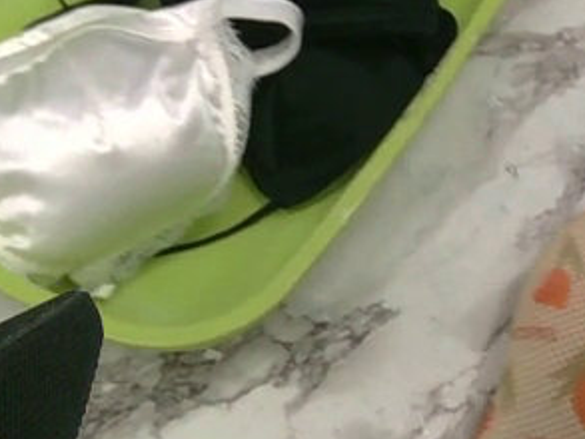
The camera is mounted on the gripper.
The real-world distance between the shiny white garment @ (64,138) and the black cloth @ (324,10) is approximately 13.8 cm.
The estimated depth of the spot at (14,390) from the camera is 12.0 cm.
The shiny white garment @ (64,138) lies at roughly 36.8 cm from the camera.
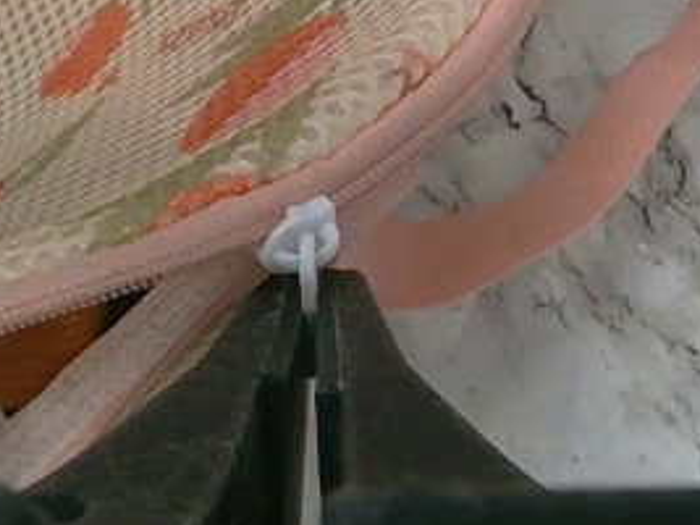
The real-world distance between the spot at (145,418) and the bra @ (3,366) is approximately 8.0 cm.
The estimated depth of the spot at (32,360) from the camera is 16.5 cm.
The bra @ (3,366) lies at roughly 16.7 cm from the camera.
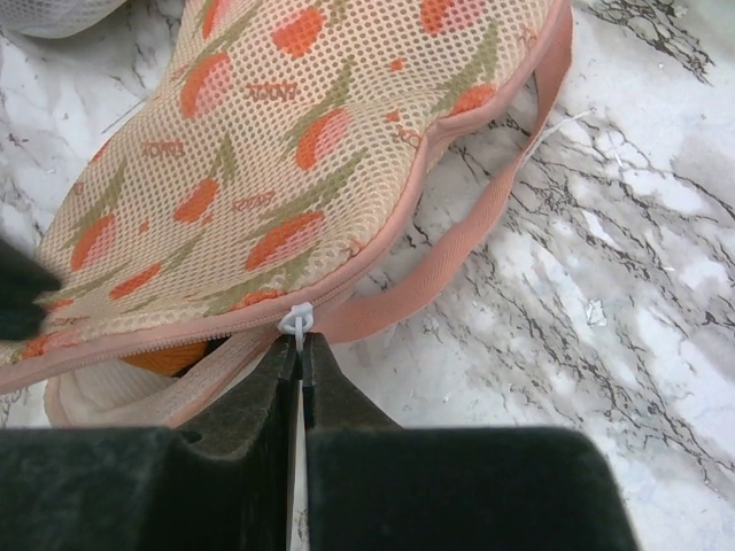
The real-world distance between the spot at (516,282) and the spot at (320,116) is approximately 10.9 cm.
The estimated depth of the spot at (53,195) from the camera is 25.4 cm.
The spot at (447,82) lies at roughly 18.5 cm from the camera.
